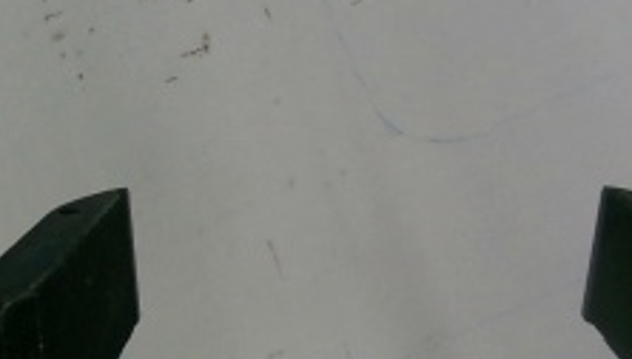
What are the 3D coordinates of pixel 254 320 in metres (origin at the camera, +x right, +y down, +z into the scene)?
(-0.025, 0.058, 0.253)

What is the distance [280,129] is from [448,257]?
88mm

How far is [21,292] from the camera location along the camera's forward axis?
0.221 feet

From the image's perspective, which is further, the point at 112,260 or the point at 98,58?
the point at 98,58

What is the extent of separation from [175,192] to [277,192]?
44 millimetres

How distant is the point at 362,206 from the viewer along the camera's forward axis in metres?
0.259

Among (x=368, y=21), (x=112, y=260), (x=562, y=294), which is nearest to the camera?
(x=112, y=260)

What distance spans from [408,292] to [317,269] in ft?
0.125

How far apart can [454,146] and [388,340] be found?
0.085 metres

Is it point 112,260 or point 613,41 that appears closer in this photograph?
point 112,260

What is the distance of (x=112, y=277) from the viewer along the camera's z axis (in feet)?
0.296

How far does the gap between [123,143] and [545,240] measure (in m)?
0.182

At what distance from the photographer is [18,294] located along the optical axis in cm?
6.7

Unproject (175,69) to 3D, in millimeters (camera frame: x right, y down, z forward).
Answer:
(-62, -48, 272)

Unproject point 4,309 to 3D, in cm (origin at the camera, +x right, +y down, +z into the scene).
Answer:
(-3.3, 1.4, 6.5)

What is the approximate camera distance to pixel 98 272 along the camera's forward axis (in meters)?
0.086

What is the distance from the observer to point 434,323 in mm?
250

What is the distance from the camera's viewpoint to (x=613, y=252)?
9.6 cm

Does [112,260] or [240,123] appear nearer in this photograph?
[112,260]

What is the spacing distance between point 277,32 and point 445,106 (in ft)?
0.262

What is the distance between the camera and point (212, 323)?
25.3 cm

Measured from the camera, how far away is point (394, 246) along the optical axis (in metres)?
0.256

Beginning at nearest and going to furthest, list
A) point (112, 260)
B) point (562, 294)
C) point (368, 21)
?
point (112, 260) → point (562, 294) → point (368, 21)
